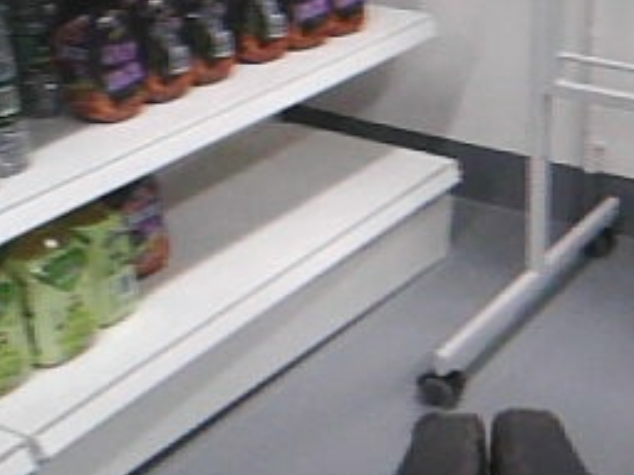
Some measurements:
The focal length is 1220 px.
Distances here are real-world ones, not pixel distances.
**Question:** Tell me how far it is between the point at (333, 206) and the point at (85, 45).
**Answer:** I'd say 0.53 m.

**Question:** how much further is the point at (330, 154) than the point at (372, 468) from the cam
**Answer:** Something like 0.50 m.

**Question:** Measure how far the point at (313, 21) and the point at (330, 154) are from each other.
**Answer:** About 0.35 m.

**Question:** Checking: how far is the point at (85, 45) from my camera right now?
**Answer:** That's 1.53 m.

